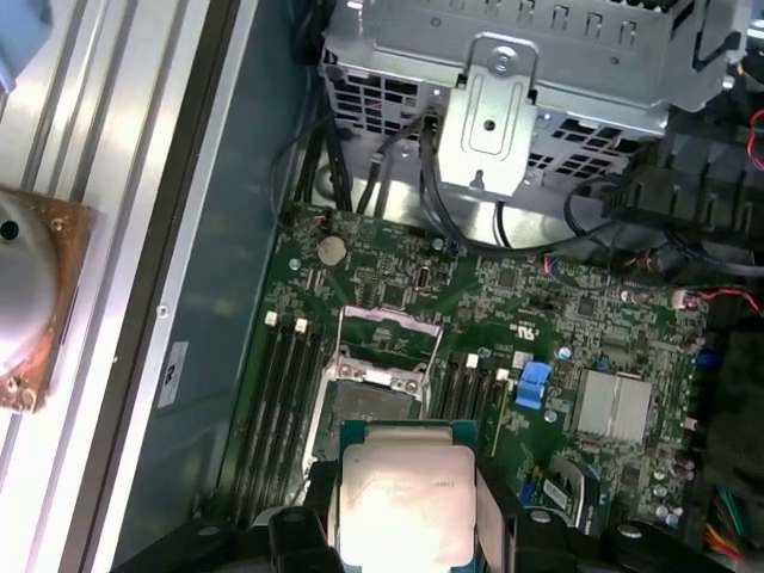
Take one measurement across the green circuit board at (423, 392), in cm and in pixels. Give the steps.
True span ≈ 29.8 cm
Opposite edges: (249, 354), (677, 449)
Span in pixels = sqrt((677 - 249)^2 + (449 - 354)^2) = 438 px
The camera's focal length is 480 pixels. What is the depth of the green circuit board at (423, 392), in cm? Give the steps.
Depth = focal length * true span / span in pixels = 480 * 29.8 / 438 = 32.7 cm
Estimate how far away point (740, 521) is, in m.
0.281
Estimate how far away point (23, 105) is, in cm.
36.1
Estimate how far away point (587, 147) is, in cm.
29.1
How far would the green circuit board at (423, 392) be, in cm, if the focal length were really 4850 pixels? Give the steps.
Depth = focal length * true span / span in pixels = 4850 * 29.8 / 438 = 330.0 cm
